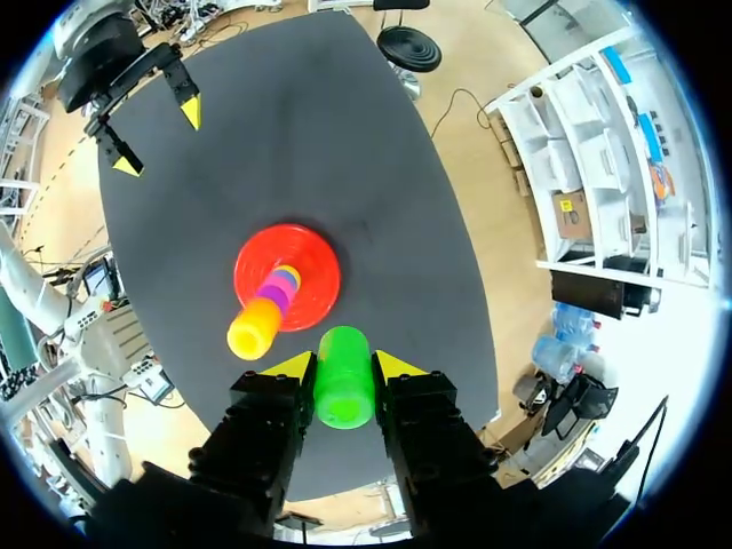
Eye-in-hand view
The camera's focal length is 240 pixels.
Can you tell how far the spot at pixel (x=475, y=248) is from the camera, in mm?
about 1231 mm
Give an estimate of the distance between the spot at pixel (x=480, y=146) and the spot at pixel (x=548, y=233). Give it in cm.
about 67 cm
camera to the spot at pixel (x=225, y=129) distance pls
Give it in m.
about 0.34 m
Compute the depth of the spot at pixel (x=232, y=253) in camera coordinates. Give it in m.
about 0.36 m
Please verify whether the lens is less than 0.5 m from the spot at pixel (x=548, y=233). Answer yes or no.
no
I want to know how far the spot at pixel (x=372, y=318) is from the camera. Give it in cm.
about 41 cm
